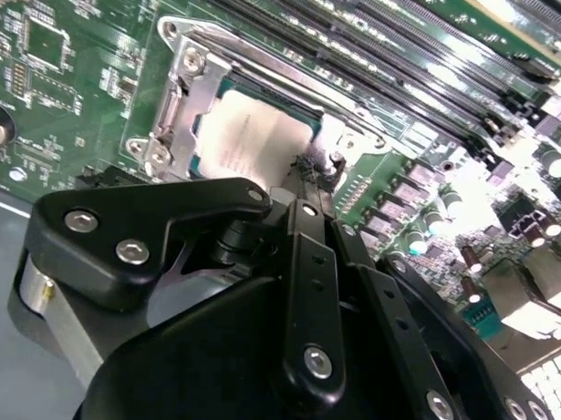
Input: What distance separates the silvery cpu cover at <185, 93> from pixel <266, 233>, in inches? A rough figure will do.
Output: About 3 inches, straight-line.
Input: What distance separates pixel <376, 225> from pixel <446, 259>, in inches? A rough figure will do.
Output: About 2 inches, straight-line.
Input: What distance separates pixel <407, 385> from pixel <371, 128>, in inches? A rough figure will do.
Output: About 4 inches, straight-line.
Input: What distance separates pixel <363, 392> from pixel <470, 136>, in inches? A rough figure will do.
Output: About 5 inches, straight-line.
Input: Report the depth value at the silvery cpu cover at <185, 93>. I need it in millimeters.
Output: Maybe 145 millimeters.
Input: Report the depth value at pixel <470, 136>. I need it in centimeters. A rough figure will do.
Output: Pixel <470, 136> sits about 14 centimeters away.
